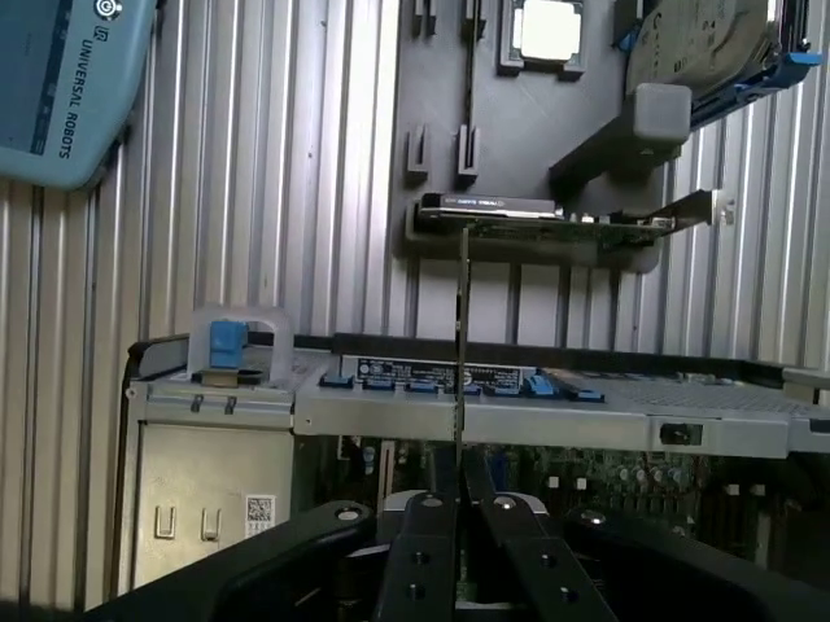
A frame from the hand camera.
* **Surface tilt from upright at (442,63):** 87 deg
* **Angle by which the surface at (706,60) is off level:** 87 deg
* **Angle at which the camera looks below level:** 86 deg
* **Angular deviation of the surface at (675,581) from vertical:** 34 deg
